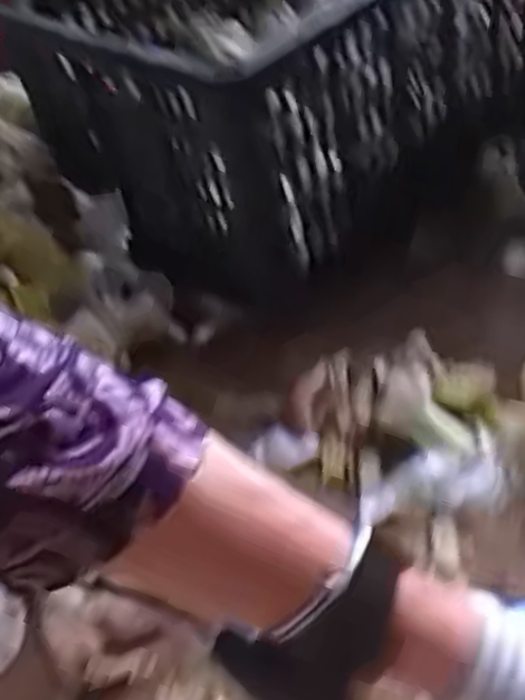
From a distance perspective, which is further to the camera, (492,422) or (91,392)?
(492,422)

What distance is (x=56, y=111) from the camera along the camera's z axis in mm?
755

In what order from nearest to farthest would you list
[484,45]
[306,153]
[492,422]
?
1. [492,422]
2. [306,153]
3. [484,45]

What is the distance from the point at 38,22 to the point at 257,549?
520 mm

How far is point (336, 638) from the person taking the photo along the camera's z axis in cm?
35.9

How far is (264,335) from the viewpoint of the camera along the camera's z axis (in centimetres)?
75.8

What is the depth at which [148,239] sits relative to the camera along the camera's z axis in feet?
2.596

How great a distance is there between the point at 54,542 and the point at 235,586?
74mm

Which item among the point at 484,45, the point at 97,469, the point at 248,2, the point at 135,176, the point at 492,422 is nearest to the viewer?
the point at 97,469

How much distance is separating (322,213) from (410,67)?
0.478 feet

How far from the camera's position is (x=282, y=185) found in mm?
659

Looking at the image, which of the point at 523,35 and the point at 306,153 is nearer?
the point at 306,153

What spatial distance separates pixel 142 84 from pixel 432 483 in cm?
35.8

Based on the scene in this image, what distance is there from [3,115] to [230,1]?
10.42 inches

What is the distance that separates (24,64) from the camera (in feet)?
2.474

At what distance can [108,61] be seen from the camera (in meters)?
0.648

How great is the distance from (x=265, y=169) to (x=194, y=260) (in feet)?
0.498

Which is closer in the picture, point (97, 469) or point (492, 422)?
point (97, 469)

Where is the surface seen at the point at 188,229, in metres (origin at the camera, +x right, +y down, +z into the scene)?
(-0.062, -0.102, 0.742)

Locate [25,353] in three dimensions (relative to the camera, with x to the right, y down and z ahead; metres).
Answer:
(-0.084, 0.001, 0.321)

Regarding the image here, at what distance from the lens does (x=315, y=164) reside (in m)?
0.681

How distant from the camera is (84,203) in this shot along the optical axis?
81.0cm

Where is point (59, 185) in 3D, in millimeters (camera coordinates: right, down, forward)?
(-183, -149, 807)
